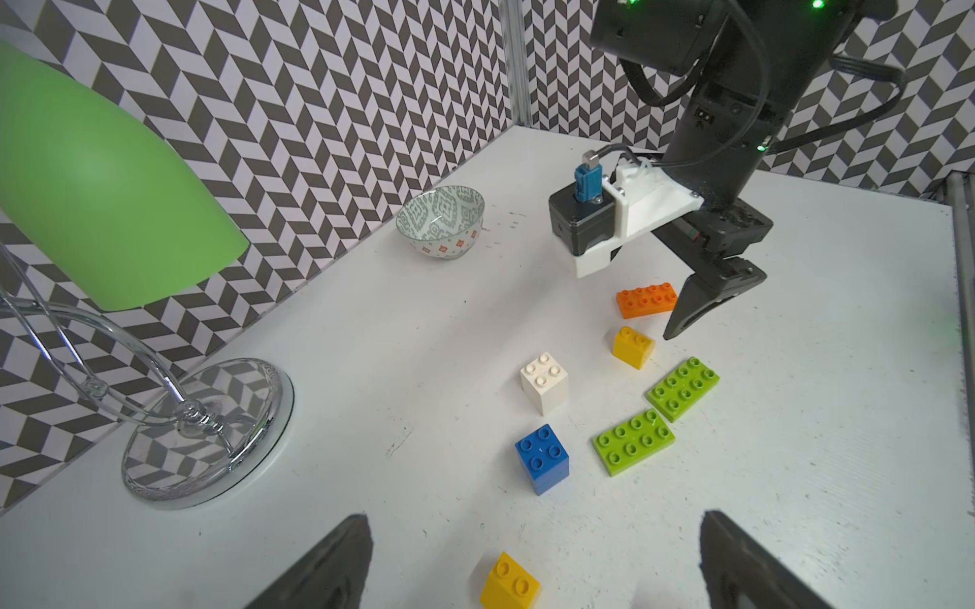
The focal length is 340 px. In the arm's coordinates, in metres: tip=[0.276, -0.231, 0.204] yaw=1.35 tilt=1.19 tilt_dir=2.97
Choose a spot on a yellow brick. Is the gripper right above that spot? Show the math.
Yellow brick: at (509, 582)
Going straight down, the gripper lands at: (549, 592)
Gap right in the picture: about -0.025 m
Gap up in the picture: about 0.003 m
Picture right, in the arm's axes = (cos(yaw), sin(yaw)) = (cos(1.35), sin(1.35)) = (0.219, 0.976)
Picture up, in the arm's axes = (-sin(yaw), cos(yaw)) = (-0.976, 0.219)
Move = gap right * picture right + gap up * picture up = -0.025 * (0.219, 0.976) + 0.003 * (-0.976, 0.219) = (-0.008, -0.024) m
Goal = tip + move = (0.276, -0.231) + (-0.008, -0.024) = (0.268, -0.255) m
Length of the move = sqrt((-0.008)^2 + (-0.024)^2) = 0.025 m
Lined up (within 0.02 m)? 0.025 >= 0.02, so no
